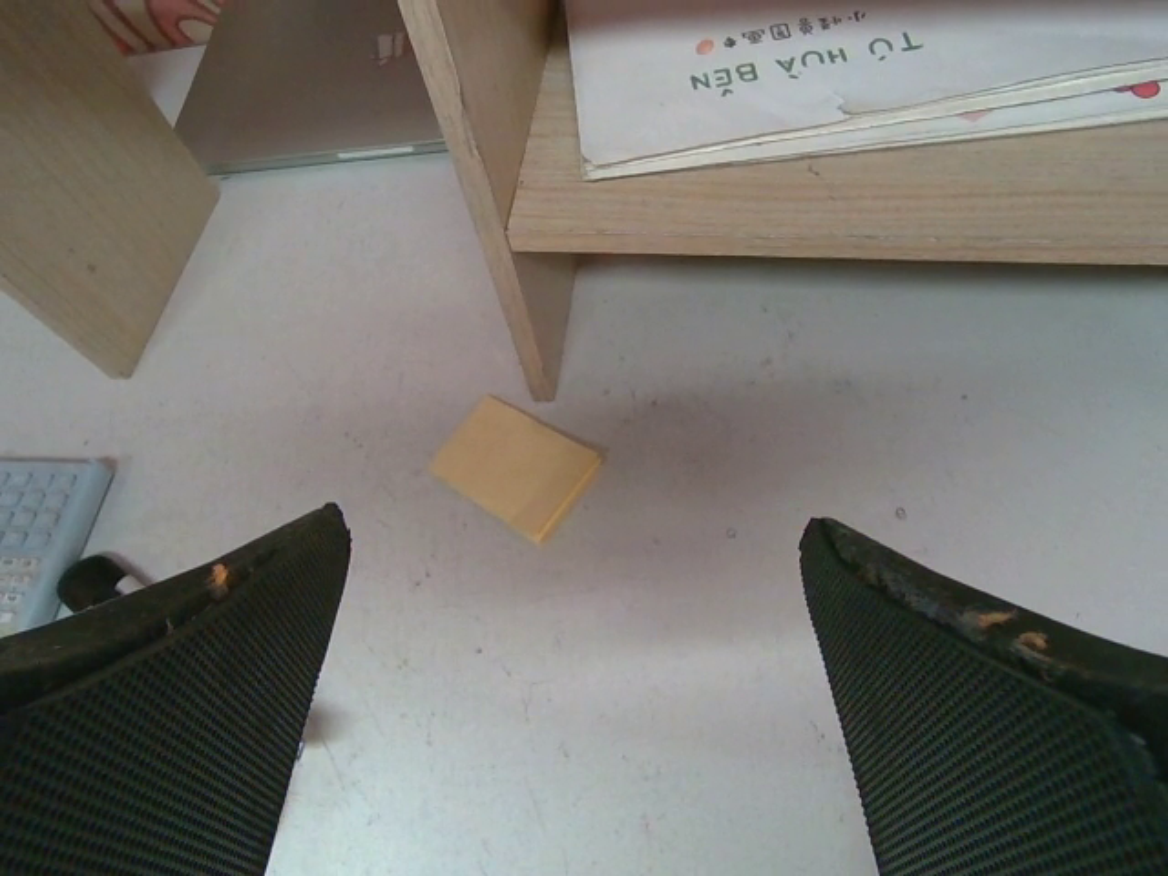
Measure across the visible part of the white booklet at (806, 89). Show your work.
True size ≈ 19.1 cm
Edges: (575, 89), (1112, 89)
Size in the image = 1112 - 575 = 537 px
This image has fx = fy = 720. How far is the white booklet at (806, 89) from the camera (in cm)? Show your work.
Depth = focal length * true size / size in the image = 720 * 19.1 / 537 = 25.6 cm
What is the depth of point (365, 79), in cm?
50.4
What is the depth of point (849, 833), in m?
0.272
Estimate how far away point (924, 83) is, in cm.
25.7
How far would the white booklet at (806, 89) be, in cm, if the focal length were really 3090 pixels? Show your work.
Depth = focal length * true size / size in the image = 3090 * 19.1 / 537 = 109.9 cm
